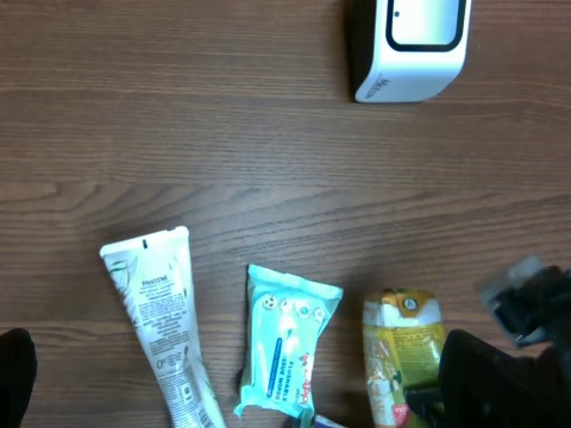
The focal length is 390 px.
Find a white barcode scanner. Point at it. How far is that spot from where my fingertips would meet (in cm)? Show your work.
Where the fingertips would meet: at (227, 352), depth ~ 9.5 cm
White barcode scanner: at (408, 33), depth ~ 33.5 cm
Ahead = object depth - fingertip depth = 33.5 - 9.5 = 24.0 cm
Right of the fingertips ~ 15.6 cm
Down from the fingertips ~ -19.3 cm
Straight-line distance = sqrt(ahead**2 + right**2 + down**2) = sqrt(24.0**2 + 15.6**2 + (-19.3)**2) = 34.5 cm
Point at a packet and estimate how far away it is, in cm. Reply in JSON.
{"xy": [292, 302], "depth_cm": 34.1}
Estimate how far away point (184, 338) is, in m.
0.321
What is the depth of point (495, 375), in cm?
7.1
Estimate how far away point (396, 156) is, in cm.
39.5
